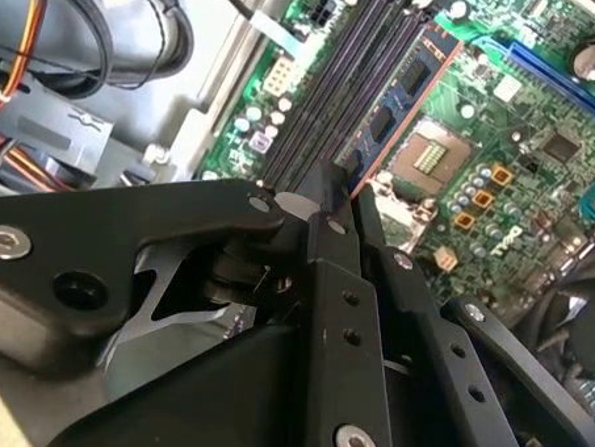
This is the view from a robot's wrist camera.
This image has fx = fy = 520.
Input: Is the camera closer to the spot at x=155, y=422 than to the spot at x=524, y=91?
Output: yes
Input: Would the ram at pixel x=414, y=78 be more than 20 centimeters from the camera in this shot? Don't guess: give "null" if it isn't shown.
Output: no
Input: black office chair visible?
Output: no
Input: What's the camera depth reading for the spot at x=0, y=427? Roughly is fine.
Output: 6 centimeters
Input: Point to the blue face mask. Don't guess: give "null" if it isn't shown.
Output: null
